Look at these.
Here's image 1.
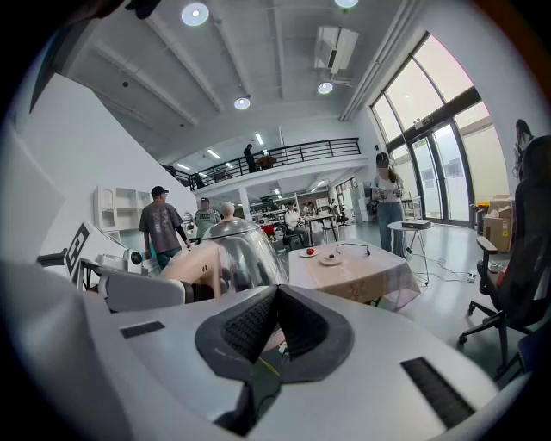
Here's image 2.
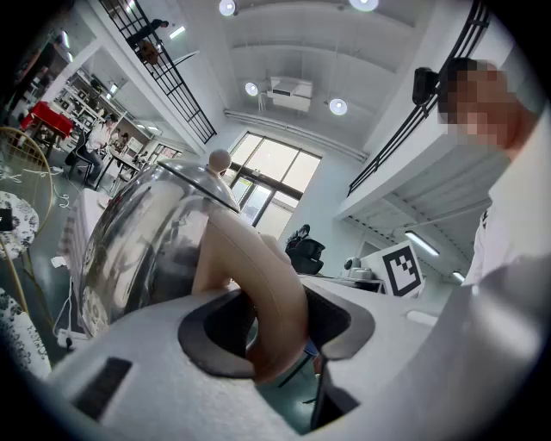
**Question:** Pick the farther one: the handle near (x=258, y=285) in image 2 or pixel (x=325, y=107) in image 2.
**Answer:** pixel (x=325, y=107) in image 2

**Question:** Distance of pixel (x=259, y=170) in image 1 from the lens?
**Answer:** 16.3 feet

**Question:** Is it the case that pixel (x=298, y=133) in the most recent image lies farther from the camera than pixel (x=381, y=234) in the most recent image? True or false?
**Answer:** true

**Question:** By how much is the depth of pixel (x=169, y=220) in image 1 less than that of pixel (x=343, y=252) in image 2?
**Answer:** 7.7 feet

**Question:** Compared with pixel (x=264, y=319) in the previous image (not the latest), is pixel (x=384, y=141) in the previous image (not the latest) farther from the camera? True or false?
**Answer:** true

